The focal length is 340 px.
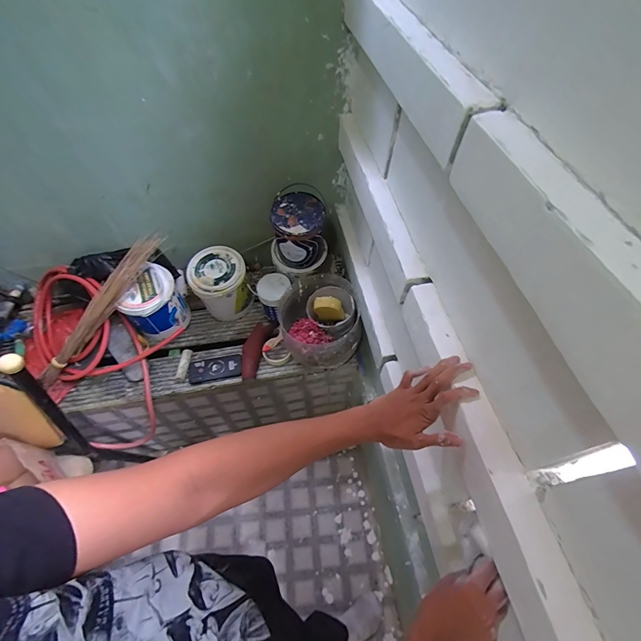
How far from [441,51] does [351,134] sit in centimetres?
45.9

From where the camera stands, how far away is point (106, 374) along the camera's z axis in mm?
1041

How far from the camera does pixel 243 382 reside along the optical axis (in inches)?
42.01

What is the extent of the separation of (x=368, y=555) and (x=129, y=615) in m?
1.208

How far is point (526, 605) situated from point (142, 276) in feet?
3.565

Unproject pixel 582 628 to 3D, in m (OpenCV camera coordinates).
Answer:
(0.262, 0.308, 0.339)

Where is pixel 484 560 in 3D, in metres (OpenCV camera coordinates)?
(0.213, 0.312, 0.441)

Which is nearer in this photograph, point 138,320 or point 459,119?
point 459,119

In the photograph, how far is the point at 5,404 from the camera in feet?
2.527

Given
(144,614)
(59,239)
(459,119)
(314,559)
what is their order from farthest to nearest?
(314,559) > (59,239) > (459,119) > (144,614)

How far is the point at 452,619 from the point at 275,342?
0.813m

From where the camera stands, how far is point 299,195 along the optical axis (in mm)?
963

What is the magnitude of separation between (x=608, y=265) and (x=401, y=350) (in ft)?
1.943

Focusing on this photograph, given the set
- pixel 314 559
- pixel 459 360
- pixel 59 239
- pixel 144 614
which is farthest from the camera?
pixel 314 559

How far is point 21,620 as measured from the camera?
0.219 m

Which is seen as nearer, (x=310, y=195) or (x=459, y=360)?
(x=459, y=360)

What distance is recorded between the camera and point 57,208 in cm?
101.0

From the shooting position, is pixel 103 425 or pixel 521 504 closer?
pixel 521 504

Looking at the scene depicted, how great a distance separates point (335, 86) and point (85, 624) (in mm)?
1013

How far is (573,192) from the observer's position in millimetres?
274

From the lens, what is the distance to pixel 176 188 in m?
1.083

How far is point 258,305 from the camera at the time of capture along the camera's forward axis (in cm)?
122.1

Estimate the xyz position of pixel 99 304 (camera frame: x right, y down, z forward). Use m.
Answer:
(-0.617, -0.046, 0.945)
